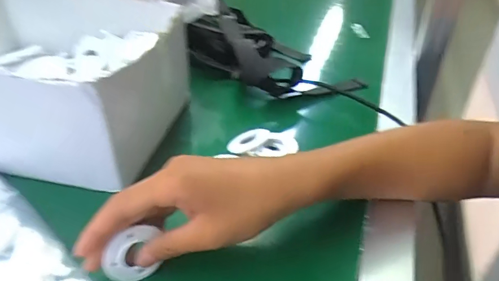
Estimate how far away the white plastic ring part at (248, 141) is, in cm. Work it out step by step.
Opposite edges: (227, 150), (269, 130)
Physical size ≈ 4.9 cm
Size in pixels = √((269 - 227)² + (150 - 130)²) = 47 px
Focal length ≈ 400 px
Depth = focal length × physical size / size in pixels = 400 × 4.9 / 47 = 41.7 cm
